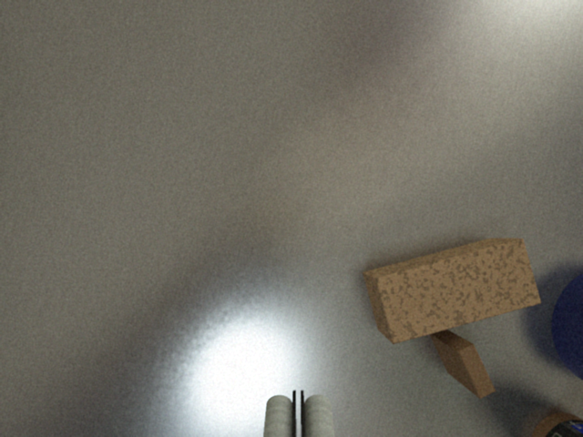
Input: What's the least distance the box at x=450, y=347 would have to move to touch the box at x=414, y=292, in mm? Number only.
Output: 13
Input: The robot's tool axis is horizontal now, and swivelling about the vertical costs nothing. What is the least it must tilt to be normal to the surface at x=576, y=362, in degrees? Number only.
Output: 0
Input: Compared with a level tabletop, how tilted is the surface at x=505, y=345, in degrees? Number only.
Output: 0
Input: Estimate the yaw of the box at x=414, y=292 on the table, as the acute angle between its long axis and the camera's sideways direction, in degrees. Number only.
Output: 15
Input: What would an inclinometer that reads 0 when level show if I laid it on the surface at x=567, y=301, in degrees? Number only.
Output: 90
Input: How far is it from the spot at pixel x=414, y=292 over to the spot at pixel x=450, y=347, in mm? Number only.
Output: 54
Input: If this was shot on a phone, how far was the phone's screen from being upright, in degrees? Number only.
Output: 87
